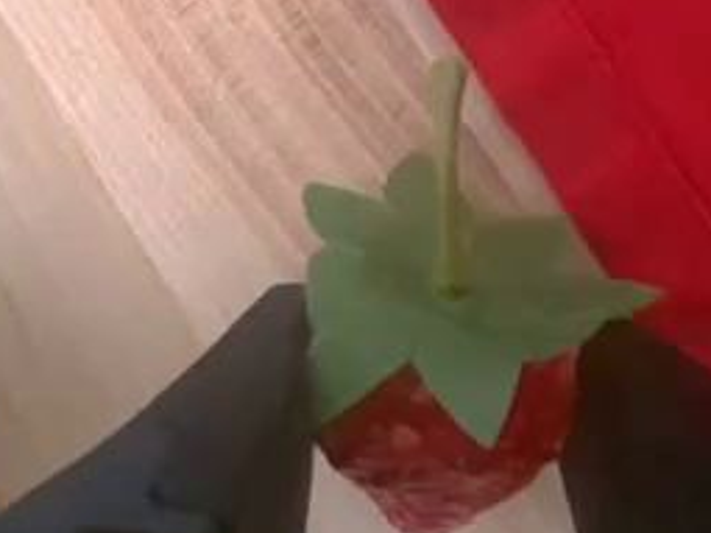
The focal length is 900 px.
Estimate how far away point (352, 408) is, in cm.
9.3
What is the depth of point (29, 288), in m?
0.133
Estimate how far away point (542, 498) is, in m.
0.113
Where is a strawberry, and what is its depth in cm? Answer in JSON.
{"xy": [455, 308], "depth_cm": 9.5}
